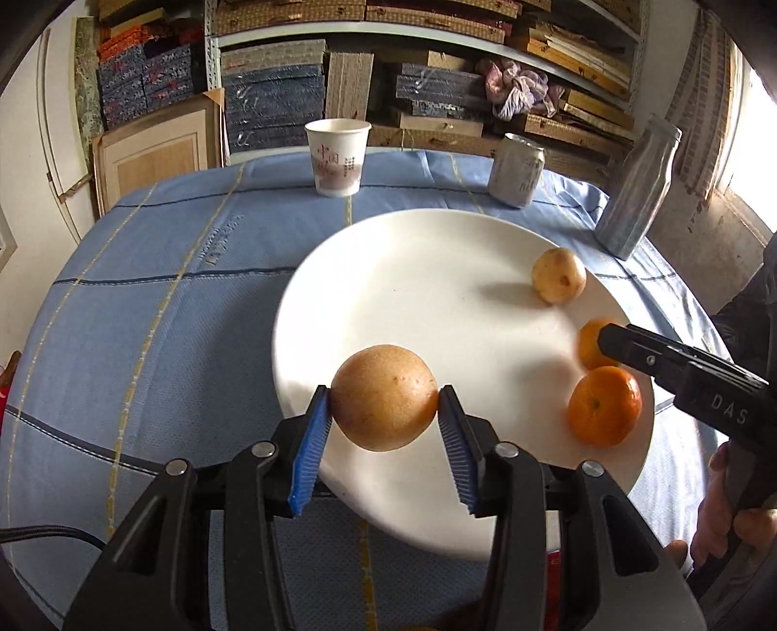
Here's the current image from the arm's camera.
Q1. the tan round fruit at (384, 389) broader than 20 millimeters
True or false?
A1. True.

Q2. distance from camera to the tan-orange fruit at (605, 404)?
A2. Roughly 122 millimeters.

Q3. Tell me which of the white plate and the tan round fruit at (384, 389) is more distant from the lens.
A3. Probably the white plate.

